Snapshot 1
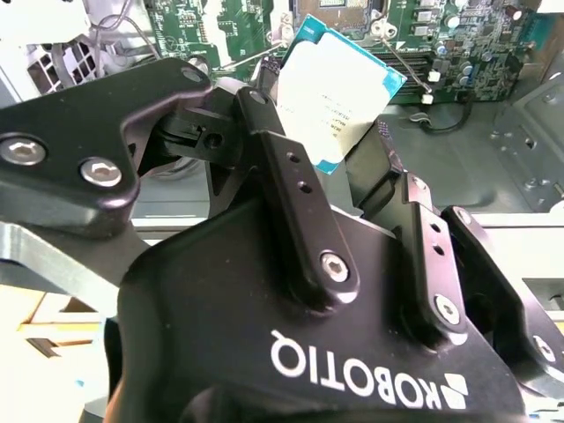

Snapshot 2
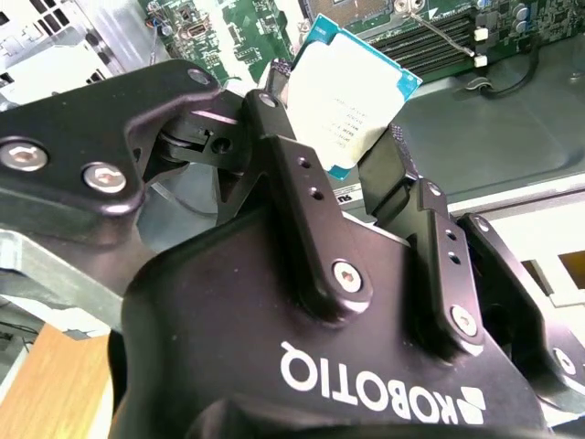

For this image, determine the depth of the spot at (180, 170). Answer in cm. 10 cm
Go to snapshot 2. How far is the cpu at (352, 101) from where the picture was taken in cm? 13 cm
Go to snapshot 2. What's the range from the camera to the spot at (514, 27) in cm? 27 cm
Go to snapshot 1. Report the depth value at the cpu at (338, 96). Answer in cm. 13 cm
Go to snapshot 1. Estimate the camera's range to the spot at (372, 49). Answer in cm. 28 cm
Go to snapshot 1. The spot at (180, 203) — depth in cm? 24 cm
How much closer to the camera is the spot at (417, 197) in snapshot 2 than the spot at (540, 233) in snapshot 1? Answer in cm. 11 cm
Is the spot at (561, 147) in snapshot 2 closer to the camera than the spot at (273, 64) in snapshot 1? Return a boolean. false
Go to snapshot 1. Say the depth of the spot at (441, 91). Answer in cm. 31 cm
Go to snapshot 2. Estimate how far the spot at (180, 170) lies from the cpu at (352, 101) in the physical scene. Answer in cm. 7 cm
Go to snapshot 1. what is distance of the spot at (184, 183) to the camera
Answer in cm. 26 cm
